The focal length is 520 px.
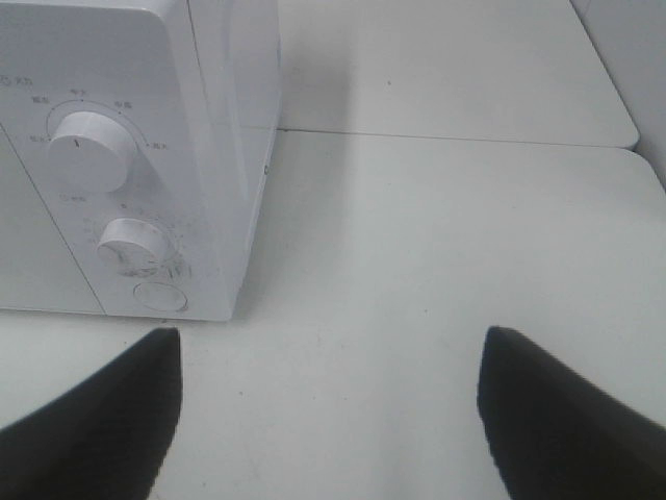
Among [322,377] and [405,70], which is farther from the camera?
[405,70]

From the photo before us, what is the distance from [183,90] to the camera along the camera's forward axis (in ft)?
0.80

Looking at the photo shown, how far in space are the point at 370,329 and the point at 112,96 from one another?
0.840 feet

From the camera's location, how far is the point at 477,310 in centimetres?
42.5

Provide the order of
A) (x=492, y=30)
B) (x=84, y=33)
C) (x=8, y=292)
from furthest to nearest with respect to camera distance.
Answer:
(x=492, y=30), (x=8, y=292), (x=84, y=33)

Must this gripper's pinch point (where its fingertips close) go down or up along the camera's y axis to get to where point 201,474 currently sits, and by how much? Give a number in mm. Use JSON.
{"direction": "down", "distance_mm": 125}

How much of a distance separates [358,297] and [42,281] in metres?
0.23

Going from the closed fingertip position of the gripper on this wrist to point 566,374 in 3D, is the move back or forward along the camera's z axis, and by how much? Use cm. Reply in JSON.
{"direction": "back", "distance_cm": 2.4}

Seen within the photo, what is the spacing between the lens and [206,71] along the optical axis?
279 mm

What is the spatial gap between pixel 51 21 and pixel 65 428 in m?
0.20

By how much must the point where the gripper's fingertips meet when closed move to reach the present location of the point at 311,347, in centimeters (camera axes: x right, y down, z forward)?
(-1.6, 5.9, 27.8)

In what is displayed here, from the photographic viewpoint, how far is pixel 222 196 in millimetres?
327

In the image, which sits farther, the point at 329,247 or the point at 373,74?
the point at 373,74

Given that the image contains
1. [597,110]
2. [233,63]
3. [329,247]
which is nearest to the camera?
[233,63]

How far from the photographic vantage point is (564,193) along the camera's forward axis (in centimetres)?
52.5

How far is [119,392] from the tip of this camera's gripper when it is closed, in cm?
4.9

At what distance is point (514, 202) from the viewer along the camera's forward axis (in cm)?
51.4

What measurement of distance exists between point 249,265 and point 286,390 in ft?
0.40

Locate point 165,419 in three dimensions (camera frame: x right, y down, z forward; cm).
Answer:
(-3.4, 3.9, 10.8)

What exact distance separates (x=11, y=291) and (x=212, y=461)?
0.19 metres

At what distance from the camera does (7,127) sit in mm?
259

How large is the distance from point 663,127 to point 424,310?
33.2cm

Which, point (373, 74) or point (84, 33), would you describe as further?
point (373, 74)

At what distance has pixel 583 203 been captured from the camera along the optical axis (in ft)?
1.69

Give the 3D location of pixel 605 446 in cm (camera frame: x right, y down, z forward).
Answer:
(3.8, 3.0, 7.4)

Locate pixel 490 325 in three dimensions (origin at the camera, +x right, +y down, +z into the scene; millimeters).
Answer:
(126, 77, 416)

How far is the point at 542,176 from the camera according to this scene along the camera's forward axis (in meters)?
0.54
